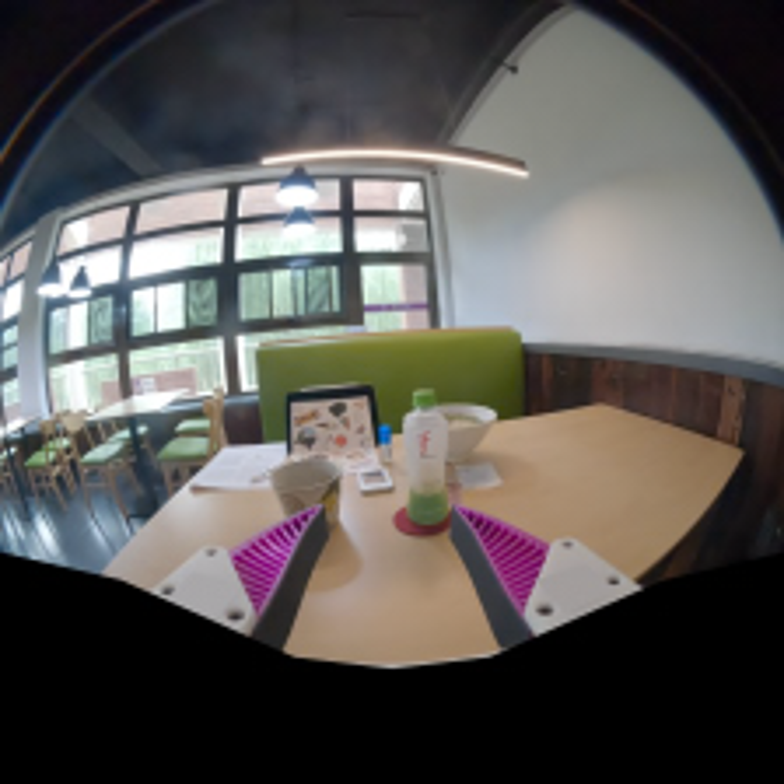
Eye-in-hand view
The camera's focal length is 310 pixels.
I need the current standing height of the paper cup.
In this pose, the height of the paper cup is 0.080 meters.
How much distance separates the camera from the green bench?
Relative to the camera, the green bench sits at a depth of 1.473 meters.
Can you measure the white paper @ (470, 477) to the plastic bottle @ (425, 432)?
The vector from the white paper @ (470, 477) to the plastic bottle @ (425, 432) has a length of 0.226 meters.
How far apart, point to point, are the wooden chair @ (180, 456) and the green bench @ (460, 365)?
The direct distance between the wooden chair @ (180, 456) and the green bench @ (460, 365) works out to 1.814 meters.
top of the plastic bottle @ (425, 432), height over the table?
The top of the plastic bottle @ (425, 432) is 0.185 meters above the table.
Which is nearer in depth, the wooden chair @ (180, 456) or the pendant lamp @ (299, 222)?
Between the wooden chair @ (180, 456) and the pendant lamp @ (299, 222), the one that comes first in depth is the wooden chair.
